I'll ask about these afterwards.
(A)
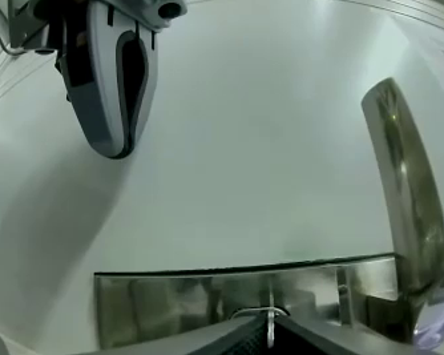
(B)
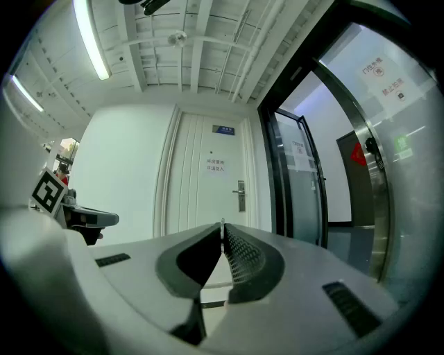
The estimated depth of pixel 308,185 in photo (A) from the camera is 13.0 cm.
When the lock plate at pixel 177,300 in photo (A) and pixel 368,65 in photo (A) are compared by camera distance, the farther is pixel 368,65 in photo (A).
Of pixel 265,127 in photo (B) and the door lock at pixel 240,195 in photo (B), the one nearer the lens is the door lock at pixel 240,195 in photo (B).
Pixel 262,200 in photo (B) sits 112.2 cm from the camera.
